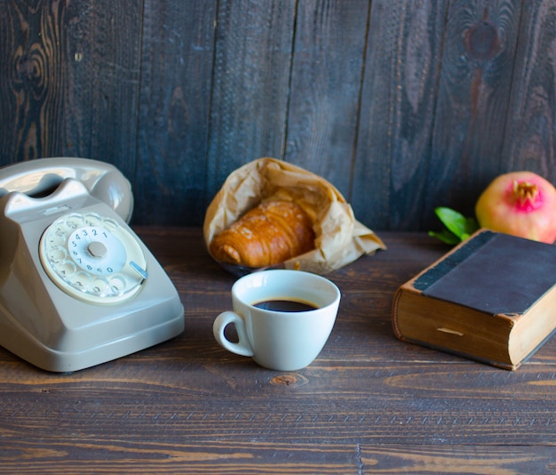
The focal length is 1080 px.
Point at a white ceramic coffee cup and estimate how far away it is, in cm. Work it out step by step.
Location: (278, 325)
Endpoints: (214, 335), (339, 301)
Span in pixels = √((339 - 214)² + (335 - 301)²) = 130 px
True span ≈ 10.3 cm
Depth = focal length · true span / span in pixels = 1080 · 10.3 / 130 = 85.6 cm
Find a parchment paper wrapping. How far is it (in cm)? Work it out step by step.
Location: (305, 193)
Endpoints: (223, 186), (385, 248)
Span in pixels = √((385 - 223)² + (248 - 186)²) = 173 px
True span ≈ 17.2 cm
Depth = focal length · true span / span in pixels = 1080 · 17.2 / 173 = 107.4 cm
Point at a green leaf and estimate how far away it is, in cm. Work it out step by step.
Location: (454, 226)
Endpoints: (435, 213), (474, 231)
Span in pixels = √((474 - 435)² + (231 - 213)²) = 43 px
True span ≈ 4.6 cm
Depth = focal length · true span / span in pixels = 1080 · 4.6 / 43 = 115.5 cm
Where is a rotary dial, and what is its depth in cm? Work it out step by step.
Location: (92, 258)
Endpoints: (43, 234), (142, 282)
Span in pixels = √((142 - 43)² + (282 - 234)²) = 110 px
True span ≈ 9.1 cm
Depth = focal length · true span / span in pixels = 1080 · 9.1 / 110 = 89.3 cm
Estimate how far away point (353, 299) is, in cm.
100.4
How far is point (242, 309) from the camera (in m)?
0.844
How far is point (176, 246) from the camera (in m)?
1.107
